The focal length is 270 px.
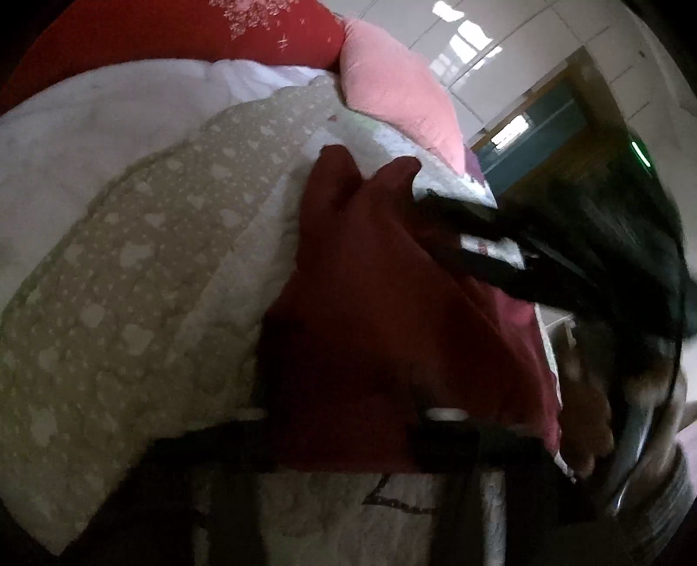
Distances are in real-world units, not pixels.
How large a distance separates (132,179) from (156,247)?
5.7 centimetres

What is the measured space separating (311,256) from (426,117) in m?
0.510

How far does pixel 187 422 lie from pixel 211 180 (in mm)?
150

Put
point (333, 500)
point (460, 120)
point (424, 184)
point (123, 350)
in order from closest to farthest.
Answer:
1. point (123, 350)
2. point (333, 500)
3. point (424, 184)
4. point (460, 120)

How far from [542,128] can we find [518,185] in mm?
820

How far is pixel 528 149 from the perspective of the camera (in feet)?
7.516

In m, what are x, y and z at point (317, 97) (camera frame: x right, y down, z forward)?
(-0.049, -0.324, 0.355)

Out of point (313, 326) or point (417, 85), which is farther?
point (417, 85)

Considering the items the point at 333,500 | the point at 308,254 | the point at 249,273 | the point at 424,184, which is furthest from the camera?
the point at 424,184

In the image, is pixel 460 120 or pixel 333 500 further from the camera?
pixel 460 120

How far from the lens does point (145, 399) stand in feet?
0.264

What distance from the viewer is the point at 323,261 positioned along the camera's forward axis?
0.157 m

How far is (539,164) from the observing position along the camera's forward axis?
2342mm

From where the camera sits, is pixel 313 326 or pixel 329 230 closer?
pixel 313 326

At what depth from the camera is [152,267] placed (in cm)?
10.7

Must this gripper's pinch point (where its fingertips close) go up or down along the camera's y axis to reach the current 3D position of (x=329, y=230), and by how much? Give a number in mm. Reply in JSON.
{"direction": "up", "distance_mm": 76}

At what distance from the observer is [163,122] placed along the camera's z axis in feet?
0.478

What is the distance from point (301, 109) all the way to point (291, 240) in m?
0.250

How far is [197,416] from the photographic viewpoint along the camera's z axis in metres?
0.092

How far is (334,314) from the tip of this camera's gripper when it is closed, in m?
0.028

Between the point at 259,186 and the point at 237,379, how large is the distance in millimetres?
140

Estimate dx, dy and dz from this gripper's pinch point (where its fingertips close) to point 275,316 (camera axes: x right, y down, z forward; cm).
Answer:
(-3.8, -2.2, 0.9)

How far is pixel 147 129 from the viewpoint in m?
0.134

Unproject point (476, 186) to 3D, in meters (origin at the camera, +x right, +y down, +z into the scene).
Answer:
(0.420, -0.348, 0.747)

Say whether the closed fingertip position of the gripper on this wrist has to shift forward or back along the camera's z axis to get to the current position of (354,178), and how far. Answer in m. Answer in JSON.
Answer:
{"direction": "forward", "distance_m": 0.099}

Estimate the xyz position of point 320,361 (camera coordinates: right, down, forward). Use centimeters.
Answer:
(-1.3, 3.4, 12.9)

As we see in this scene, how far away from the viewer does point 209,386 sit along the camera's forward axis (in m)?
0.102
